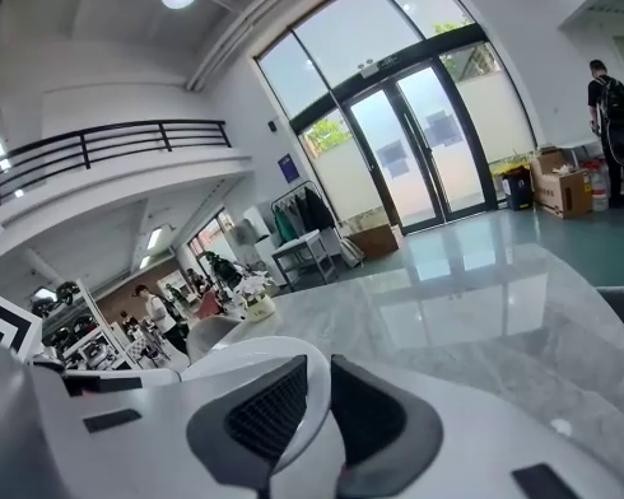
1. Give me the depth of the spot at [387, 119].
2.54 metres
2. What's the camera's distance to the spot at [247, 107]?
3.14 metres
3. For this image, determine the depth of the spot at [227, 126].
3.47 metres
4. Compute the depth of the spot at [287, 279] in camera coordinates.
2.84 metres
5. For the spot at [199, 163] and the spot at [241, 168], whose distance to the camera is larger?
the spot at [241, 168]
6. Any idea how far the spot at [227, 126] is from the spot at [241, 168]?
1.13 metres
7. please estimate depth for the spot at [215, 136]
3.30 metres
